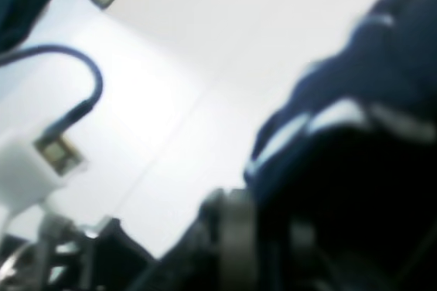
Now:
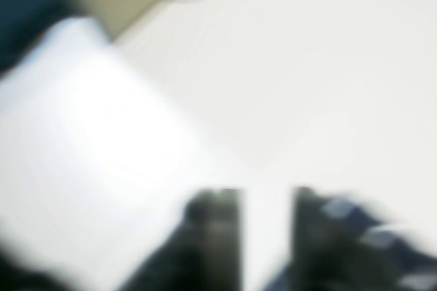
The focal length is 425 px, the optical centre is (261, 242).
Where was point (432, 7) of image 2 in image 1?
out of view
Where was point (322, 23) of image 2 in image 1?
out of view
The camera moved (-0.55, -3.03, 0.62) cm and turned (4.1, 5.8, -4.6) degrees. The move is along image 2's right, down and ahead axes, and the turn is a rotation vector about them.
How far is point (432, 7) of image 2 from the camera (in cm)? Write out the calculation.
Match in image 1: out of view, so can't triangulate
Estimated depth ~ 37.7 cm
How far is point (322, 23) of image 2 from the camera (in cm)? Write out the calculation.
Match in image 1: out of view, so can't triangulate
Estimated depth ~ 41.2 cm
